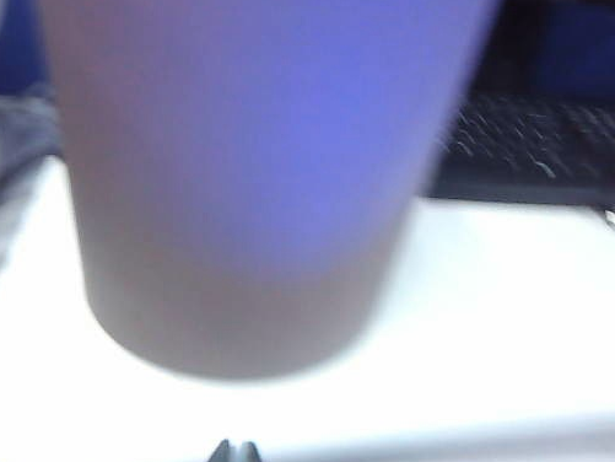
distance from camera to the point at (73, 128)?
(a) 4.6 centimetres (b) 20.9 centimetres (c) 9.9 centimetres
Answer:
b
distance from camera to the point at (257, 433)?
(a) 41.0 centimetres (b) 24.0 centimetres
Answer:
b
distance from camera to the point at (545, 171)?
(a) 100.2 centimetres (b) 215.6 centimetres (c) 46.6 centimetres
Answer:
c
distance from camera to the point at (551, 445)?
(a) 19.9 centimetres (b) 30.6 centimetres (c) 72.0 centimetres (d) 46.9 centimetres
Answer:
b
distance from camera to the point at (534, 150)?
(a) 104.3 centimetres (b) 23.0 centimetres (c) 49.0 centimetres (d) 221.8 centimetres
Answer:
c
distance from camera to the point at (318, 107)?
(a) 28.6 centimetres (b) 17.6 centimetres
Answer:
b
